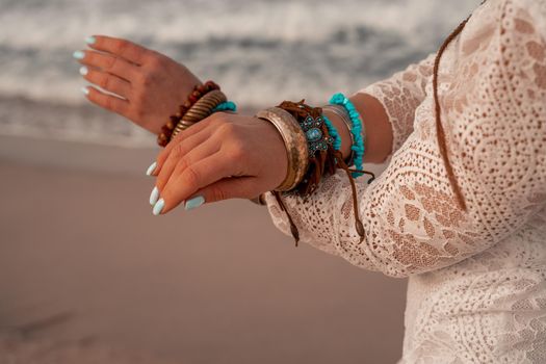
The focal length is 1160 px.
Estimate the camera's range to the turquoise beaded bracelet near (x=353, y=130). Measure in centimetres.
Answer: 98.4cm or so.
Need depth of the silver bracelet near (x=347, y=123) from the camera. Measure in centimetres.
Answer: About 98.3cm.
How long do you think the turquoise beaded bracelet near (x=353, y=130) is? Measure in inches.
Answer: About 2.8in.
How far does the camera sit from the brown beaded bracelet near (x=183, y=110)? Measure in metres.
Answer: Roughly 0.992m.
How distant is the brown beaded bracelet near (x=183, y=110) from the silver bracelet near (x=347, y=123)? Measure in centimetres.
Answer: Somewhere around 14.1cm.
